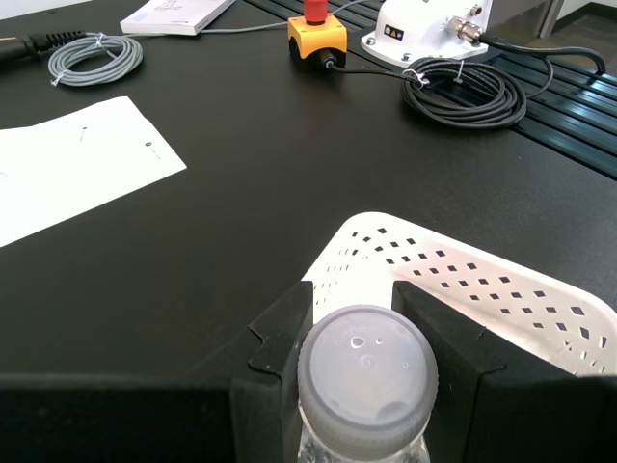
Measured from the camera, the white cap at 367,381 is 2.9 in away.
From the lens, the spot at pixel 100,441 is about 1.4 in away.
Looking through the camera, the spot at pixel 108,183 is about 16.4 in away.
The difference in camera distance, the spot at pixel 30,157 minus the spot at pixel 541,411, is 15.9 in.
The distance between the lens and the spot at pixel 73,41 is 24.7 in.
The distance from the camera to the spot at pixel 34,144 is 18.4 in.
The distance from the camera to the spot at pixel 309,372 is 3.0 in.
